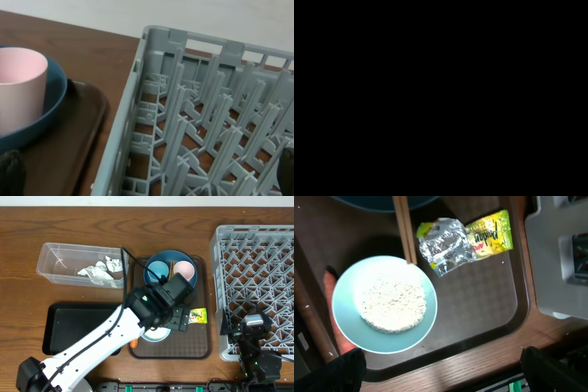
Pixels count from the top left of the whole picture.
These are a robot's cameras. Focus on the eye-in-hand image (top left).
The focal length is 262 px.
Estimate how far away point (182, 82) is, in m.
0.432
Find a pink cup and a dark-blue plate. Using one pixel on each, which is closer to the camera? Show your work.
Pink cup: at (9, 85), depth ≈ 24.4 cm
Dark-blue plate: at (56, 89), depth ≈ 33.4 cm
Depths: 24.4 < 33.4
Closer: pink cup
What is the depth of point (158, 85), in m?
0.395
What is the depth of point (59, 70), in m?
0.340
